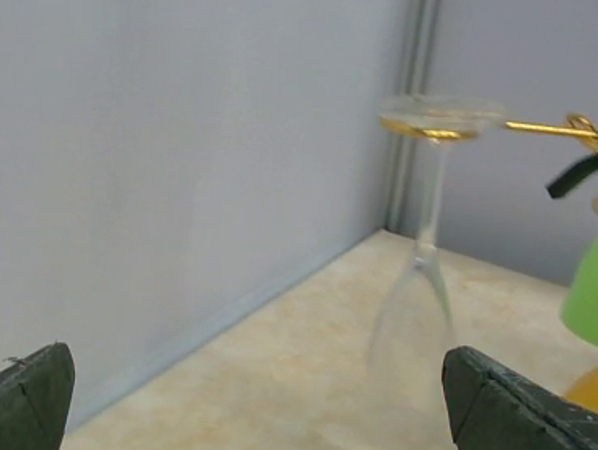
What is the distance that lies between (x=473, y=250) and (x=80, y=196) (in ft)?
2.044

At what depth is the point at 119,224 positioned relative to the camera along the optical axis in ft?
1.748

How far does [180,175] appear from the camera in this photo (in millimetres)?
583

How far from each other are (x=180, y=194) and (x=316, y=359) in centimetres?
21.0

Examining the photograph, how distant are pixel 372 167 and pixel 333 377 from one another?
1.297 feet

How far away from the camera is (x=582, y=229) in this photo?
85.7cm

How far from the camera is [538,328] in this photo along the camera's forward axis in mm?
722

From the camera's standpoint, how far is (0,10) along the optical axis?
399mm

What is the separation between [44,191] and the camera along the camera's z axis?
46.1 cm

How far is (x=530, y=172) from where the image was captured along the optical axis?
0.874 m

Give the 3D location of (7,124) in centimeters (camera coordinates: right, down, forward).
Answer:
(-19.7, -6.8, 42.2)

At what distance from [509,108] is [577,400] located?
66.3 cm

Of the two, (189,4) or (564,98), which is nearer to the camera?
(189,4)

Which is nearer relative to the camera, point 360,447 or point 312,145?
point 360,447

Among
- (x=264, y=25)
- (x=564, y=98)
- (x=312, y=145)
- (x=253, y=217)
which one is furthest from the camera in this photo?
(x=564, y=98)

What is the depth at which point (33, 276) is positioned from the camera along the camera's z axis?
471 millimetres

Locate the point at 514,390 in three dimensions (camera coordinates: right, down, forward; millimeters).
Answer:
(38, 29, 113)

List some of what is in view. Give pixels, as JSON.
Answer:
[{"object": "clear wine glass", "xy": [432, 238]}]
